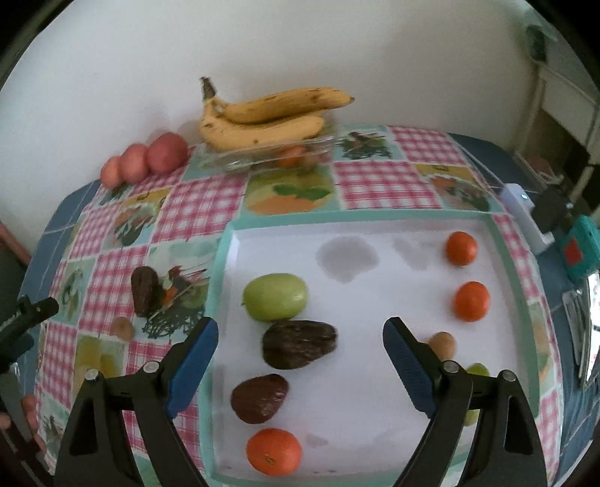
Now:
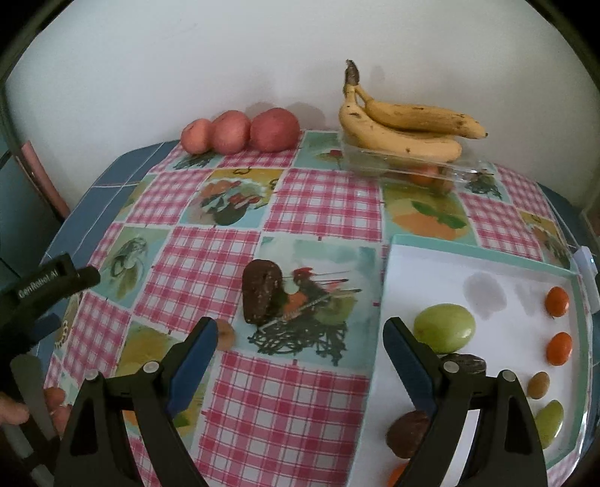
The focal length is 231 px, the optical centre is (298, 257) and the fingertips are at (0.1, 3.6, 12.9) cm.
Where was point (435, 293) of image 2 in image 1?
[281, 266]
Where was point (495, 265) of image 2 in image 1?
[359, 225]
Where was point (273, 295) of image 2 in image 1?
[150, 293]
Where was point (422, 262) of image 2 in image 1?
[269, 240]
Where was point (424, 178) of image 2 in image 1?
[287, 160]
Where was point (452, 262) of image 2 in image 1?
[302, 233]
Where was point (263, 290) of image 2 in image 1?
[140, 292]
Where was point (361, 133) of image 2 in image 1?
[213, 140]
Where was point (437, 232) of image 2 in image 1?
[291, 208]
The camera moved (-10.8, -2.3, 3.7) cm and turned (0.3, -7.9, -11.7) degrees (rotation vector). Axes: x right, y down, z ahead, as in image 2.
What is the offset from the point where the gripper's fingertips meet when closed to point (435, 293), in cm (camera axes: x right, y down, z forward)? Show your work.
Same point in image 1: (281, 266)
Lens distortion: too large to triangulate
Depth by eye ~ 17.6 cm
Right of the camera ~ 12.0 cm
Down from the camera ~ 3.2 cm
Offset = (right, down, depth) - fingertips = (12.0, 3.2, 17.6) - (0.1, 3.6, 12.9) = (11.9, -0.4, 4.7) cm
Is that point where the fingertips would close? no
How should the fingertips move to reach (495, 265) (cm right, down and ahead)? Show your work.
Same point in image 1: (359, 225)
Lens distortion: too large to triangulate
Depth by eye ~ 16.8 cm
Right of the camera ~ 19.8 cm
Down from the camera ~ 0.8 cm
Offset = (right, down, depth) - fingertips = (19.8, 0.8, 16.8) - (0.1, 3.6, 12.9) = (19.7, -2.8, 3.9) cm
Is that point where the fingertips would close? no
